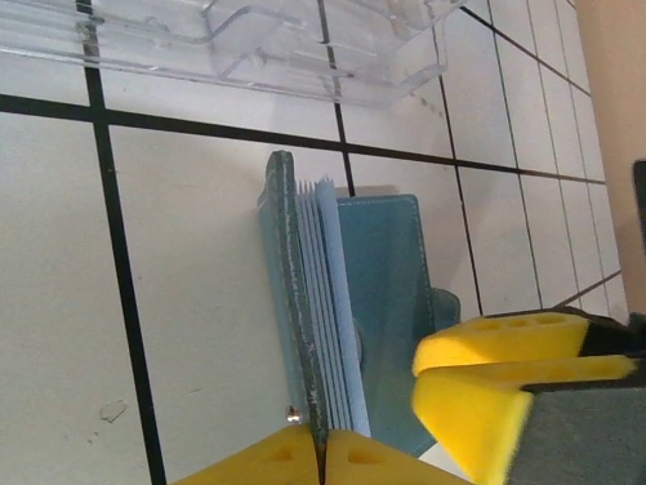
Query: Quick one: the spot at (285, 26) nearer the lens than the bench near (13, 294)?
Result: No
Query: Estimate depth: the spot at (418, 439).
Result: Estimated at 19.4 cm.
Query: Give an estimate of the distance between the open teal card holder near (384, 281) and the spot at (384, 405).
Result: ~4.6 cm
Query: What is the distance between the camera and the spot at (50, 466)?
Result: Close to 10.0 cm.
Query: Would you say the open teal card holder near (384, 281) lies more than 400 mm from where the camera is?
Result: No
